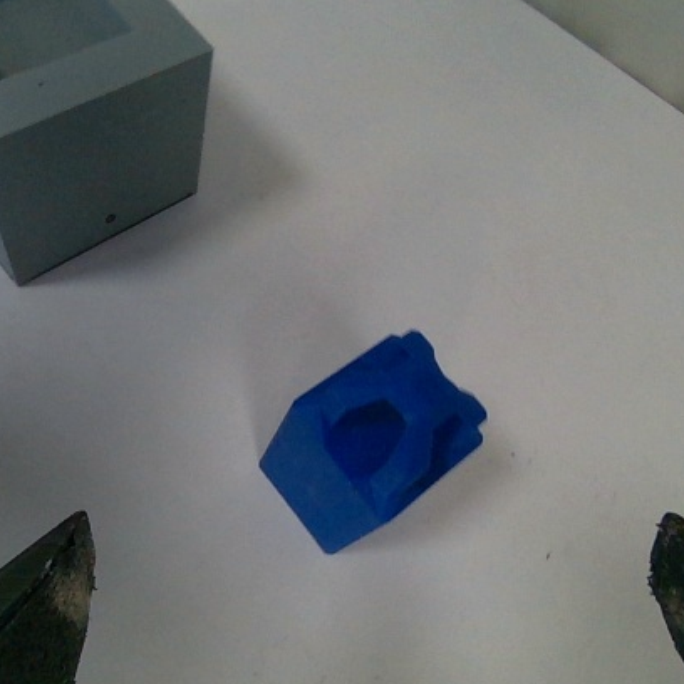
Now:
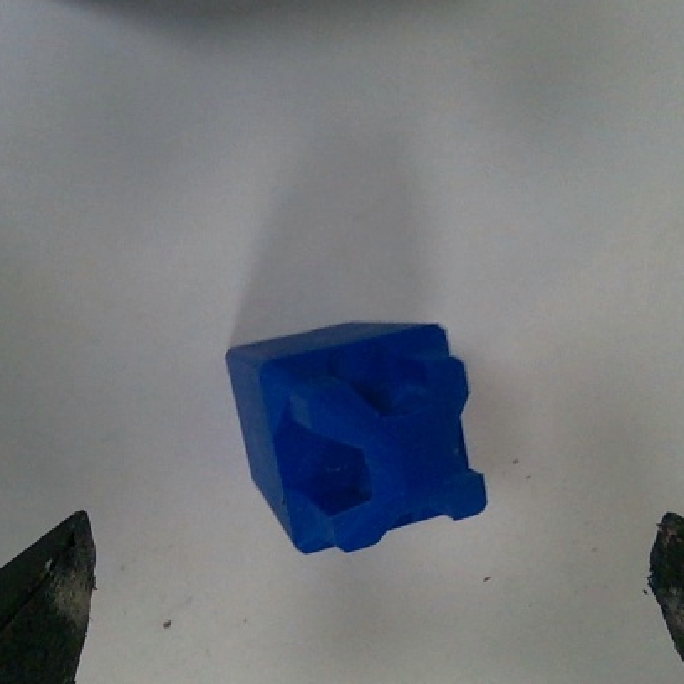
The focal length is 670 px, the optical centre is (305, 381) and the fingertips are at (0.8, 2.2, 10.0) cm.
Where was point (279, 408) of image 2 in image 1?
[319, 424]
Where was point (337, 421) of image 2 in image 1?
[362, 391]
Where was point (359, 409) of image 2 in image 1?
[374, 376]
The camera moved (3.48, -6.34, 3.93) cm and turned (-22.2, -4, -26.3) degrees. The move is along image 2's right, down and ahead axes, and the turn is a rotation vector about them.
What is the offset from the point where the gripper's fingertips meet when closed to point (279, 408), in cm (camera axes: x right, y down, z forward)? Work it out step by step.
Match in image 1: (319, 424)
Lens distortion: small
Without the rotation = (319, 424) rotated by (22.2, 4, 26.3) degrees = (406, 179)
Disparity in y = 179 - 408 = -229 px
Pixels from centre = 179 - 381 = -202 px
Depth = (focal length · move down - pixels from centre · move ahead) / disparity = (670 · (-6.34) - (-202) · 3.93) / (-229) = (-4247.8 - (-793.86)) / (-229) = -3453.94 / (-229) = 15.1 cm
Right of the camera = (x - centre x) · depth / focal length = (279 - 305) · 15.1 / 670 = -0.6 cm
Down from the camera = (y - centre y) · depth / focal length = (408 - 381) · 15.1 / 670 = 0.6 cm
Offset = (right, down, depth) - fingertips = (-0.6, 0.6, 15.1) - (0.8, 2.2, 10.0) = (-1.4, -1.6, 5.1) cm
Between the fingers? no
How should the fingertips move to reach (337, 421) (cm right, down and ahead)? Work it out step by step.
Match in image 1: (362, 391)
Lens distortion: small
Without the rotation = (362, 391) rotated by (22.2, 4, 26.3) degrees = (464, 166)
Disparity in y = 166 - 421 = -255 px
Pixels from centre = 166 - 381 = -215 px
Depth = (focal length · move down - pixels from centre · move ahead) / disparity = (670 · (-6.34) - (-215) · 3.93) / (-255) = (-4247.8 - (-844.95)) / (-255) = -3402.85 / (-255) = 13.3 cm
Right of the camera = (x - centre x) · depth / focal length = (337 - 305) · 13.3 / 670 = 0.6 cm
Down from the camera = (y - centre y) · depth / focal length = (421 - 381) · 13.3 / 670 = 0.8 cm
Offset = (right, down, depth) - fingertips = (0.6, 0.8, 13.3) - (0.8, 2.2, 10.0) = (-0.2, -1.4, 3.3) cm
Between the fingers? no
